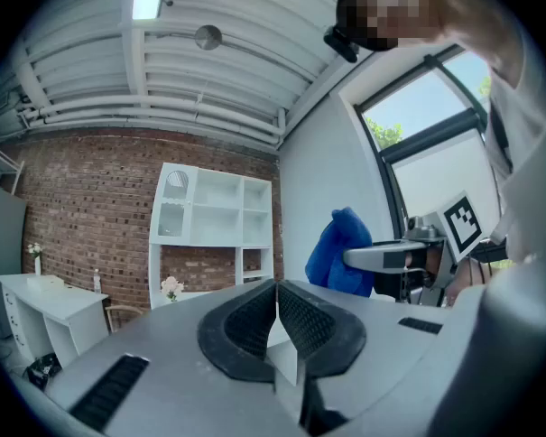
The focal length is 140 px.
Input: does the point at (218,279) exceed 2 meters in distance from the camera
Output: no
Input: how far between the point at (163,175) and the point at (307,142)
Output: 1.46 meters
Input: Is the point at (228,146) in front of the point at (334,261), as seen from the camera?
Output: no
Input: What distance is the point at (304,203) from the camera at?
Output: 1.40 meters
Input: Camera distance of the point at (163,175)?
Output: 0.87 meters
